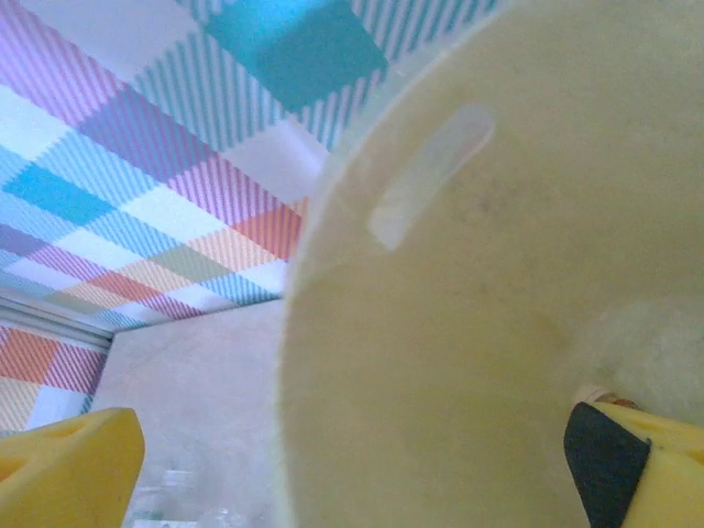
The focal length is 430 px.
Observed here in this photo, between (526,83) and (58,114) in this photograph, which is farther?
(58,114)

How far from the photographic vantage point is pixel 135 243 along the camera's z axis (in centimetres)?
54.7

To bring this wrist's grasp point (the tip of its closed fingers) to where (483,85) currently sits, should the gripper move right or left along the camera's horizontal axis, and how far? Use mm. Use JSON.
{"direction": "right", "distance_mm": 54}

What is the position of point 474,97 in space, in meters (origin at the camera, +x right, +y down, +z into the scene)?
(0.053, -0.070, 0.178)

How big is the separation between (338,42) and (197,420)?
21.97 inches

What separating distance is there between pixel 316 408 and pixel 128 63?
28.2 cm

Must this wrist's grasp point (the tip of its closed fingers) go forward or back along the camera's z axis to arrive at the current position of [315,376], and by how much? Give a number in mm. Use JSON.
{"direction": "forward", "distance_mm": 70}

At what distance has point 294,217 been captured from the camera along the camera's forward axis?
45.9 centimetres

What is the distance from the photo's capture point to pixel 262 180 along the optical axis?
1.343ft

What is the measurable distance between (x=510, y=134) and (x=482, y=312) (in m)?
0.11

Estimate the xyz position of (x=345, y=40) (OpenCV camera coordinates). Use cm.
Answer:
(-0.1, -14.2, 27.2)

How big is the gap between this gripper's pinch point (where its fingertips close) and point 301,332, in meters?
0.08

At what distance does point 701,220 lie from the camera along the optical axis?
242 mm

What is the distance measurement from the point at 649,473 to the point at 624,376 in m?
0.34

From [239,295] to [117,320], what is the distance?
344 mm

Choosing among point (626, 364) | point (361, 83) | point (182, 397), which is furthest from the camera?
point (182, 397)

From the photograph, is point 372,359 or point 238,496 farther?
point 238,496

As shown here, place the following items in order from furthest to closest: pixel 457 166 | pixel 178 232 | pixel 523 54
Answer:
pixel 178 232 > pixel 457 166 > pixel 523 54

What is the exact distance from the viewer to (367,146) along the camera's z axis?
0.18m

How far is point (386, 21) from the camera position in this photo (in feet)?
0.85

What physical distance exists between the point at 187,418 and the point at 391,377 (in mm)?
552

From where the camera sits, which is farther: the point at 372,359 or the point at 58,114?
the point at 58,114

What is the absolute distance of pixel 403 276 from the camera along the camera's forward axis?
0.21 meters

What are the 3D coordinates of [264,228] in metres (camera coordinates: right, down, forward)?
(-0.092, -0.042, 0.483)

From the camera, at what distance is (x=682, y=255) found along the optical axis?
0.28m

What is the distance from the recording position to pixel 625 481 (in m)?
0.07

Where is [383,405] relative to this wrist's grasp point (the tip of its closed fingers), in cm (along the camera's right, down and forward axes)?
(1.4, 2.5, 9.3)
